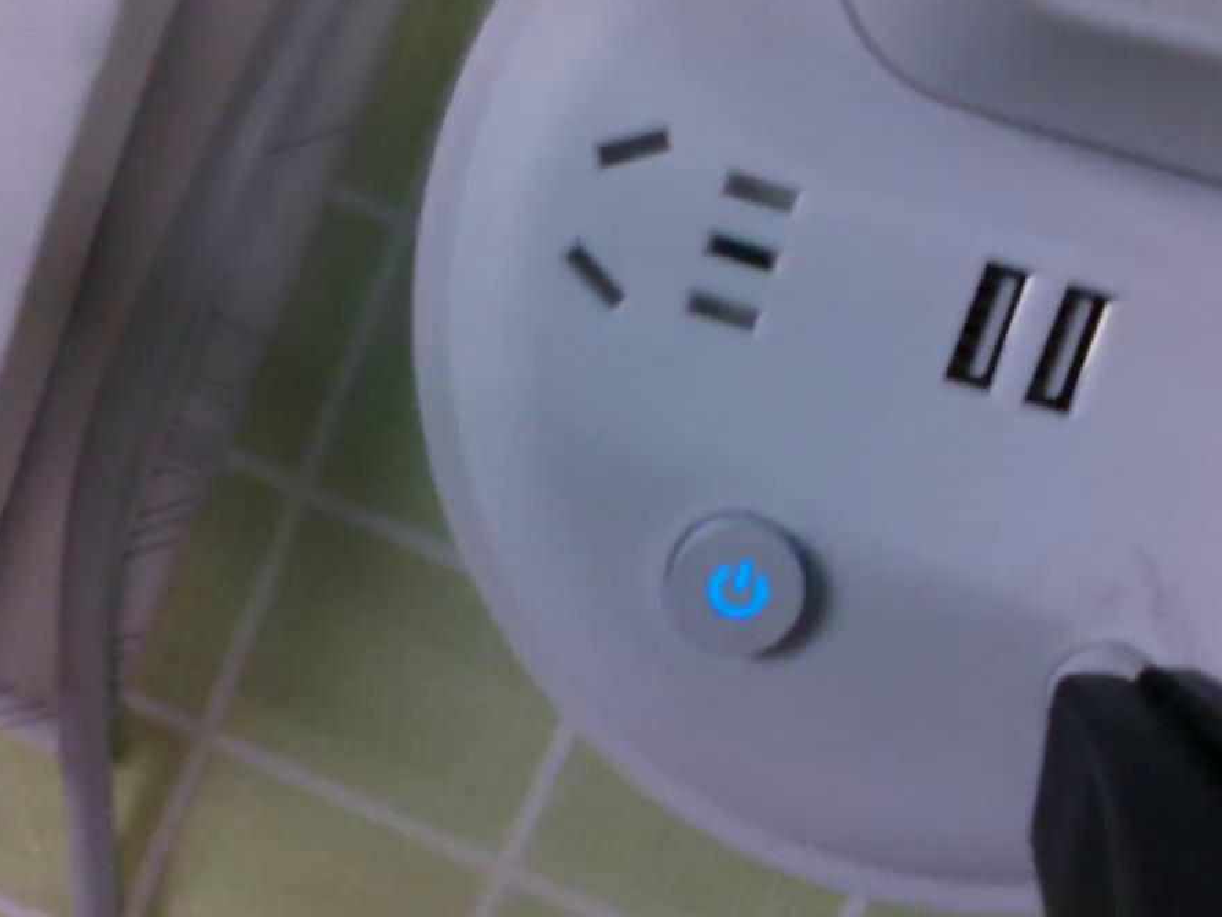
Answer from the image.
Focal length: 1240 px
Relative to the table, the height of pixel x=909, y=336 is 3 cm.
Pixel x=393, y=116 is 0 cm above the table.
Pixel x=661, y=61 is 3 cm above the table.
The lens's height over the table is 16 cm.
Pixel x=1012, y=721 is 3 cm above the table.
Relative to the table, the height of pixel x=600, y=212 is 3 cm.
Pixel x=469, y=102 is 3 cm above the table.
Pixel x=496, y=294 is 3 cm above the table.
